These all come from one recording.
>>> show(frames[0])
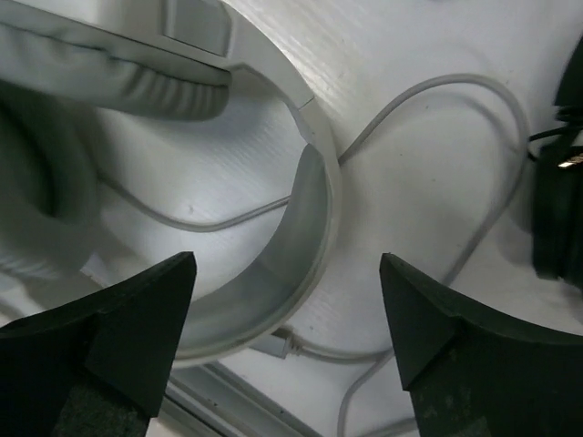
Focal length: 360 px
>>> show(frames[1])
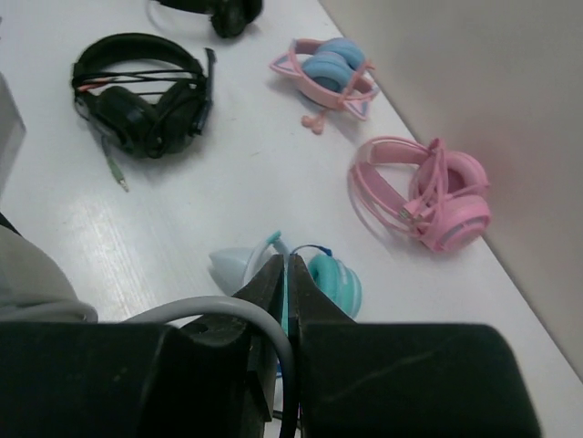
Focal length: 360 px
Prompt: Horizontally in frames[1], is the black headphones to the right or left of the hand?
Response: Left

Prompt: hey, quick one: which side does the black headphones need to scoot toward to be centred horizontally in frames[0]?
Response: Left

